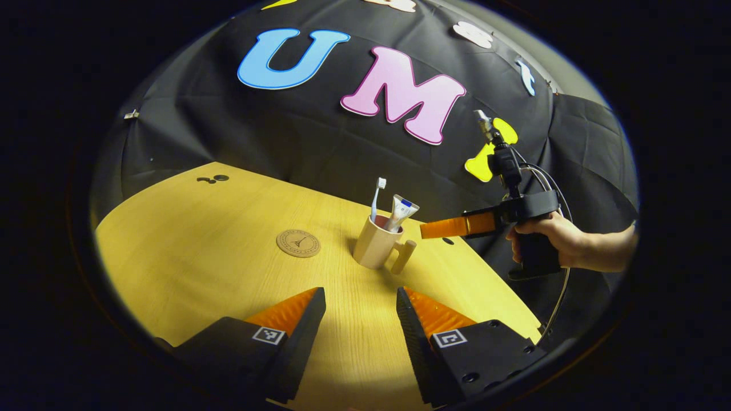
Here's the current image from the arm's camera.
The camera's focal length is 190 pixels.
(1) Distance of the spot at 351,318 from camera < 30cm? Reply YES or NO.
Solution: YES
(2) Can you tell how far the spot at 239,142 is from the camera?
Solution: It's roughly 46.3cm from the lens.
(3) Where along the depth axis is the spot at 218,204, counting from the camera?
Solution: The spot at 218,204 sits about 32.1cm away.
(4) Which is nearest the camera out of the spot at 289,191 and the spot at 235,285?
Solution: the spot at 235,285
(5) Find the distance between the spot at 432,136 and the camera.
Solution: Looks like 52.1cm.
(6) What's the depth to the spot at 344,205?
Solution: 59.6cm or so.
